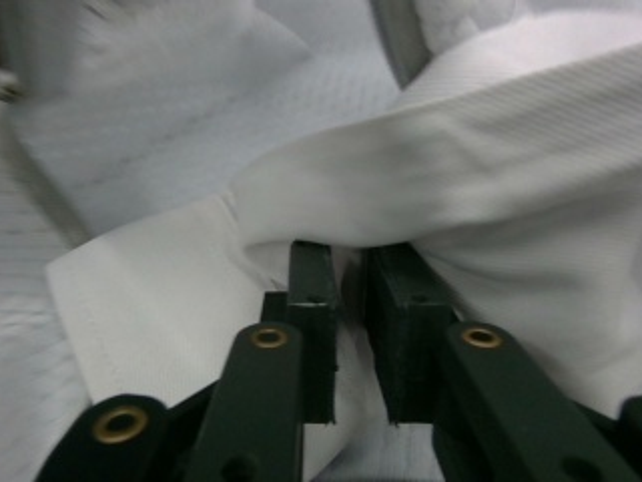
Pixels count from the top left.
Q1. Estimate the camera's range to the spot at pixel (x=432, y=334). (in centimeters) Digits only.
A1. 7.2

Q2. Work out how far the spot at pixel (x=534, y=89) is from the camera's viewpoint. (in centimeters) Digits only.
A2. 6.9

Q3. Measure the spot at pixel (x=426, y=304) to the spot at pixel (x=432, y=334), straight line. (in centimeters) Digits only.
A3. 0.5

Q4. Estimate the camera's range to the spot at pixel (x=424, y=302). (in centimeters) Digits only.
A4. 7.2

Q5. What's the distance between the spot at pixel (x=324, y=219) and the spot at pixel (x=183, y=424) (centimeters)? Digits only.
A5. 4.7

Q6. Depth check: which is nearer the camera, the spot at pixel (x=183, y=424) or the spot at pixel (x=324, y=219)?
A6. spot at pixel (x=183, y=424)

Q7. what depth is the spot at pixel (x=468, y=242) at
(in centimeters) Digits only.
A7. 8.3

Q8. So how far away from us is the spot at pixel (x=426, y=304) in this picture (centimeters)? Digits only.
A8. 7.1

